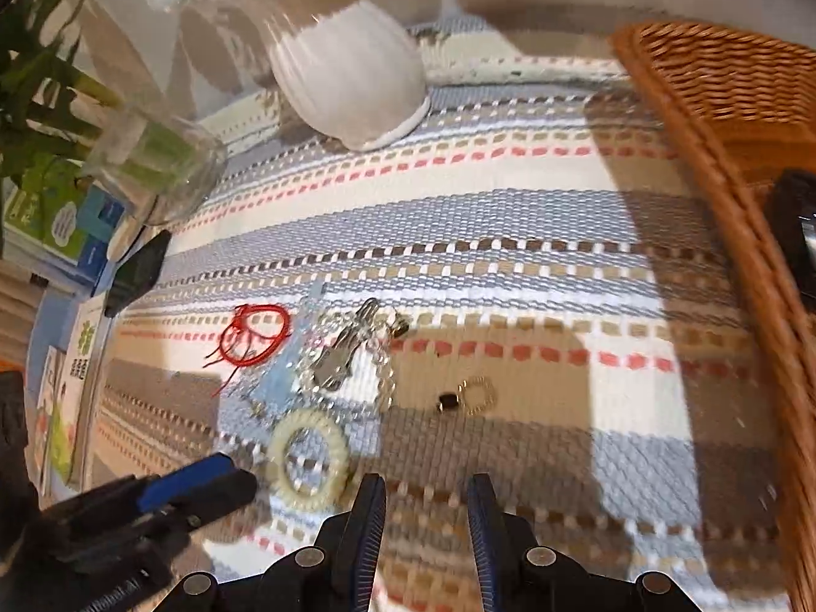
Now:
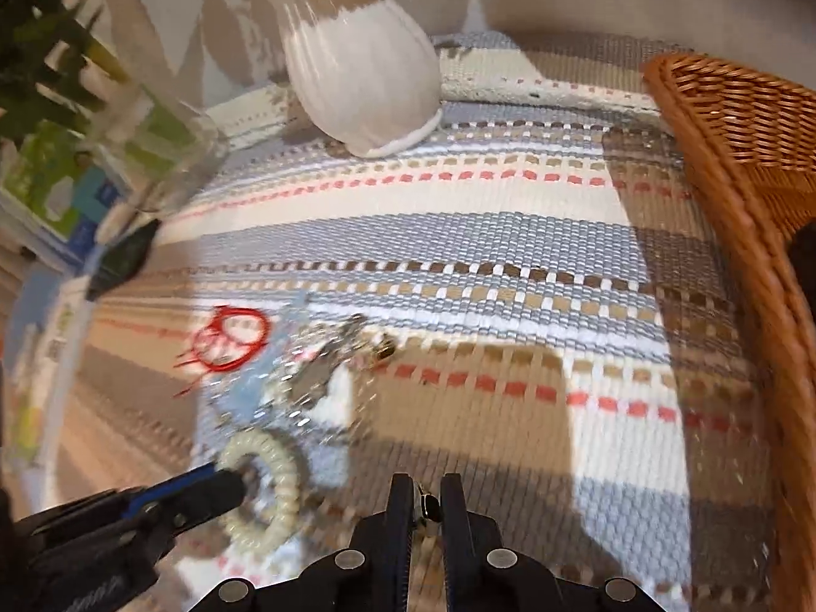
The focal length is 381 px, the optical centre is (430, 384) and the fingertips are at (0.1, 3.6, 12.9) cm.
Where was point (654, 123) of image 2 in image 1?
[633, 88]
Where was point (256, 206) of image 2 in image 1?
[262, 207]
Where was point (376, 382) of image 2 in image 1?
[393, 359]
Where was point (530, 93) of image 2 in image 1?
[511, 72]
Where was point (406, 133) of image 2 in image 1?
[397, 123]
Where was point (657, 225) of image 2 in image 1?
[643, 187]
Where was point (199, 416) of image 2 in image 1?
[233, 410]
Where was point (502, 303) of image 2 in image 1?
[502, 275]
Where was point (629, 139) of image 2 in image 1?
[611, 106]
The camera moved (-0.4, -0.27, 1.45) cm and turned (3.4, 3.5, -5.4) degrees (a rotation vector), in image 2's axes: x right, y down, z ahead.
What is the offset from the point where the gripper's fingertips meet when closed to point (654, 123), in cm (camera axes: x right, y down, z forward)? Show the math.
Match in image 1: (633, 88)
Lens distortion: too large to triangulate
Estimated depth ≈ 16.6 cm
Right of the camera ≈ 14.2 cm
Down from the camera ≈ -16.5 cm
Offset = (right, down, depth) − fingertips = (14.2, -16.5, 16.6) − (0.1, 3.6, 12.9) = (14.1, -20.1, 3.7) cm
Would the fingertips close on that exact spot? no
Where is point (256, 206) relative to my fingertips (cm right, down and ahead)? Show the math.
Match in image 1: (262, 207)
Lens distortion: too large to triangulate
Estimated depth ≈ 25.7 cm
Right of the camera ≈ -13.9 cm
Down from the camera ≈ -14.2 cm
Offset = (right, down, depth) − fingertips = (-13.9, -14.2, 25.7) − (0.1, 3.6, 12.9) = (-14.0, -17.8, 12.8) cm
Would the fingertips close on that exact spot? no
